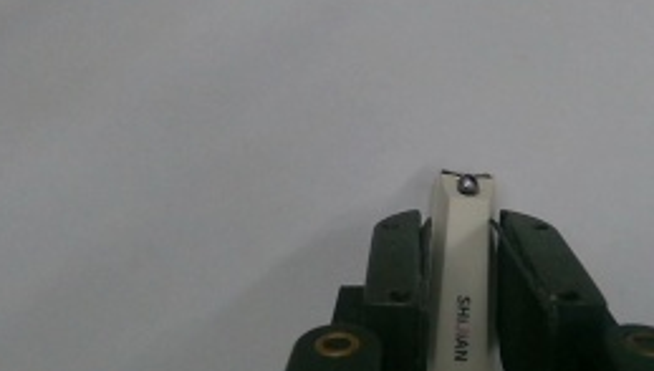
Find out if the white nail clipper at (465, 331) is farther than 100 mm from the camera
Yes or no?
No
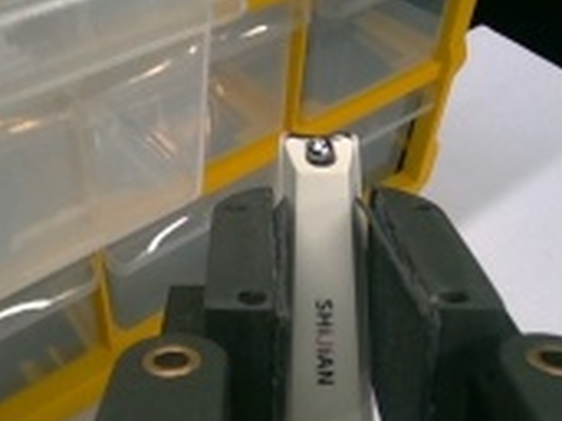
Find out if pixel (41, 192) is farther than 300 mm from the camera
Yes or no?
No
